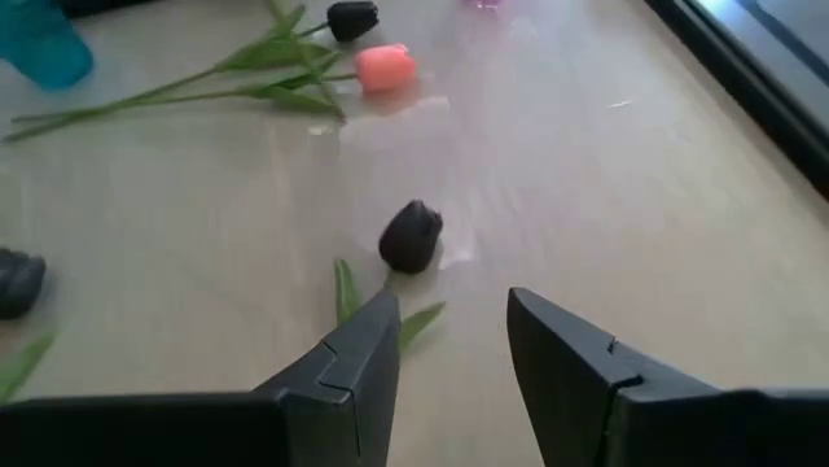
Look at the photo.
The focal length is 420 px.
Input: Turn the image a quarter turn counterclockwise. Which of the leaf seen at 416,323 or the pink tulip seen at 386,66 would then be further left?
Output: the pink tulip
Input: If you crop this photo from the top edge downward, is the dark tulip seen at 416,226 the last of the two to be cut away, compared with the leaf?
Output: no
